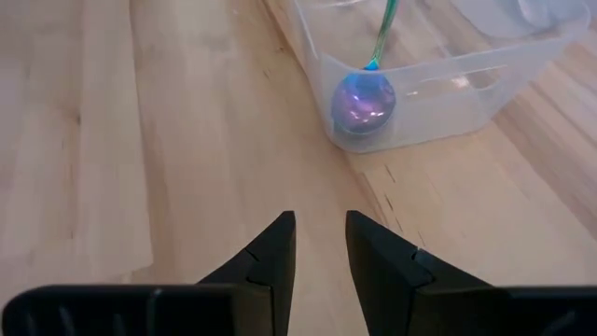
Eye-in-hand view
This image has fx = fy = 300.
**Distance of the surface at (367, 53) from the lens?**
I'd estimate 10.3 in.

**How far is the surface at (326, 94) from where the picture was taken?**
8.2 in, roughly.

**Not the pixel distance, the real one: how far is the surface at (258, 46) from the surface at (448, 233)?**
8.6 in or so.

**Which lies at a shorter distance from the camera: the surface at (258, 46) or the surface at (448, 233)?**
The surface at (448, 233) is closer.

